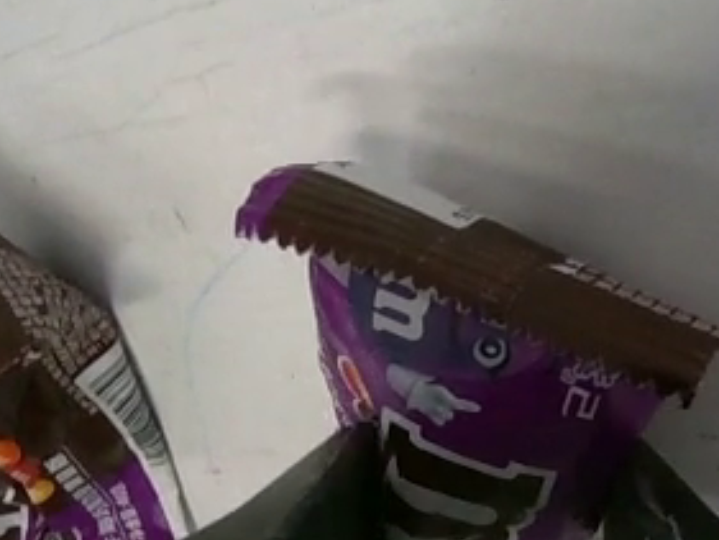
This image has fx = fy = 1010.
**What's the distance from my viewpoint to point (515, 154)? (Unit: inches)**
5.1

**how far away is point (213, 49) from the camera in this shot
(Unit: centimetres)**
15.5

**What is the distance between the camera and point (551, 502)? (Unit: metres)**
0.131

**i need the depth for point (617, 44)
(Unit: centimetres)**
11.4

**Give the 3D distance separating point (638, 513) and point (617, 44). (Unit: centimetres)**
5.3

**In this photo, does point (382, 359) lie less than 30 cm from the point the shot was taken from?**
Yes.

